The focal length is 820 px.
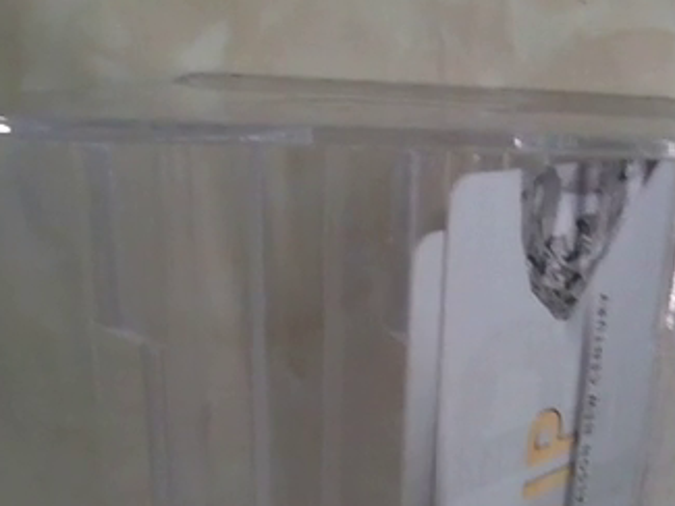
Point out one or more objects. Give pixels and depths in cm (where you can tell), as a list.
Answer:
- clear plastic box (252,332)
- credit card (420,436): 9.9 cm

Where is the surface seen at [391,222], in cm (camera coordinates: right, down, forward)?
(1.0, -0.5, 14.4)

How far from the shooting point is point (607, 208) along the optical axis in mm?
112

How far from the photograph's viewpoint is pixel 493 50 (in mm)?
136

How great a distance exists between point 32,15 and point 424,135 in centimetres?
7.1

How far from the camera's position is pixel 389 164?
142 millimetres

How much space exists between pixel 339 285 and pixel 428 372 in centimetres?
5.3

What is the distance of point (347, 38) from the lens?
0.459 ft

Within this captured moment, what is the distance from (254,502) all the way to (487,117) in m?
0.089

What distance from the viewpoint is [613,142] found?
13.4cm

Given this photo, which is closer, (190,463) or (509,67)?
(509,67)

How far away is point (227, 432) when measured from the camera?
0.162m

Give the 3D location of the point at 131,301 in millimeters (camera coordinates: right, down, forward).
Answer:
(-38, 9, 159)

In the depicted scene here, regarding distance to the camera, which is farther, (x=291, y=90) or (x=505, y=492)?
(x=291, y=90)

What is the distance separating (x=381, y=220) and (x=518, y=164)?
0.156 feet

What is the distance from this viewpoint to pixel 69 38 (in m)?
0.150

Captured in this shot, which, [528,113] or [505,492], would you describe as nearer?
[505,492]

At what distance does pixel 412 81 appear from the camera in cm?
14.0
